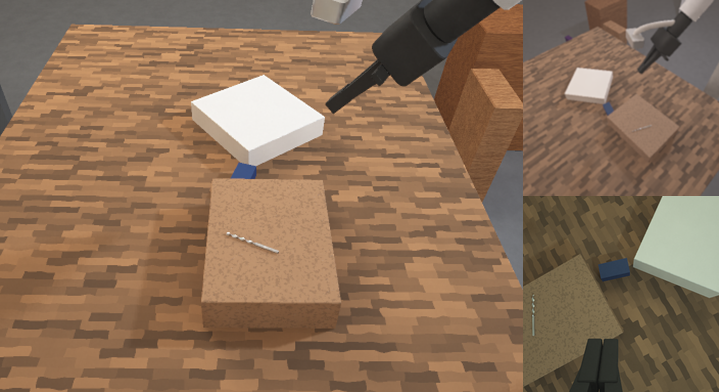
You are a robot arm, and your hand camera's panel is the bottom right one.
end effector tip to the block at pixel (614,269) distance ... 184 millimetres
